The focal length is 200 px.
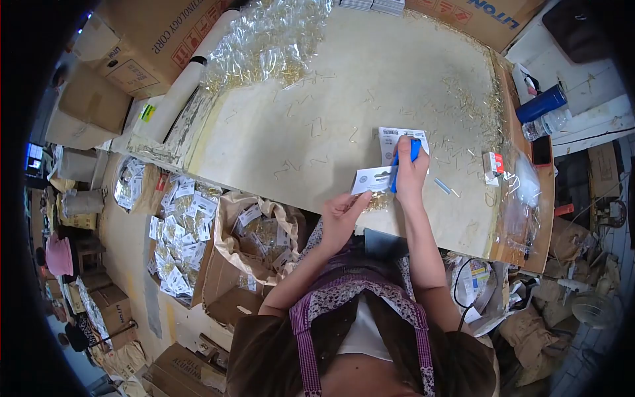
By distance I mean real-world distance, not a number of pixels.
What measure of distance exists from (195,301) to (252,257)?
36.5 cm

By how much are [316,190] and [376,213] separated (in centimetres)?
12.9

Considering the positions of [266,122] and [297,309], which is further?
[266,122]

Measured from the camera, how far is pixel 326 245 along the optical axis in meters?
0.337

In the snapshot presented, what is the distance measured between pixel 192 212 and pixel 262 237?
0.303 m

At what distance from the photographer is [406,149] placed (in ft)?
0.874

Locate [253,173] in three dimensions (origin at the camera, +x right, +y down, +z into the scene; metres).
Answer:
(-0.175, -0.061, 0.409)

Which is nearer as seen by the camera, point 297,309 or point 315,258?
point 297,309

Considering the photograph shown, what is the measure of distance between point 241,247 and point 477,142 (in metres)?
0.902

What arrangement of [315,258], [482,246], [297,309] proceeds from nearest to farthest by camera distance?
[297,309], [315,258], [482,246]

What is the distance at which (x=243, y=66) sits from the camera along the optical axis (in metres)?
0.390

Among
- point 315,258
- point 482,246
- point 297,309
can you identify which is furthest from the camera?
point 482,246

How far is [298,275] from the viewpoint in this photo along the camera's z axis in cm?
35.4

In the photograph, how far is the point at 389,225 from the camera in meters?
0.401

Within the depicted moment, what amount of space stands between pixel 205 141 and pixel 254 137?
143 millimetres

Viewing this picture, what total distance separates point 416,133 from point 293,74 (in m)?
0.317

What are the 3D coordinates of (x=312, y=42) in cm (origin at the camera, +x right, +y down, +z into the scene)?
(-5.6, -40.5, 39.2)

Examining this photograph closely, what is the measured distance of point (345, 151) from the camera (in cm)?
41.2

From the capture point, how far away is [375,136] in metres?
0.414

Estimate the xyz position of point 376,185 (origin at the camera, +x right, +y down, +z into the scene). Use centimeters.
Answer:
(6.9, -2.8, 32.8)

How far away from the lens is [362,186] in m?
0.314

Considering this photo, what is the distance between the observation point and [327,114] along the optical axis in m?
0.417

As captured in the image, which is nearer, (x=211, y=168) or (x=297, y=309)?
(x=297, y=309)
